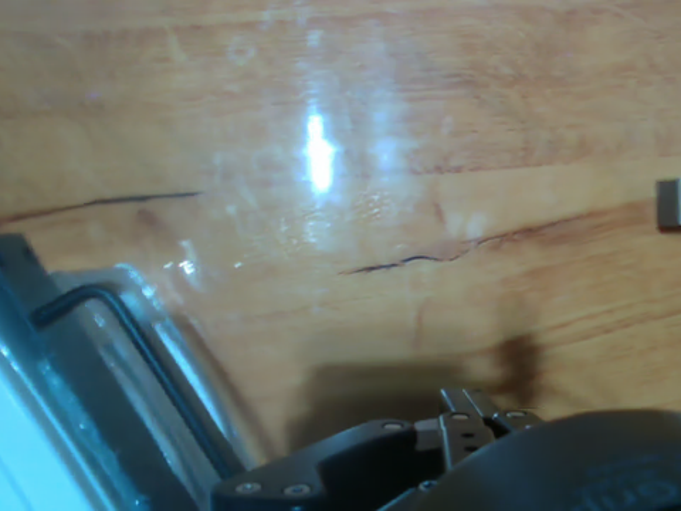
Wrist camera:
Would you say point (x=305, y=161) lies more than 30 cm from where the camera is?

Yep

With point (x=24, y=392) as zero, what's the depth of point (x=311, y=430) (centimeters)?

20

Range to point (x=651, y=91) (centimeters)?

41

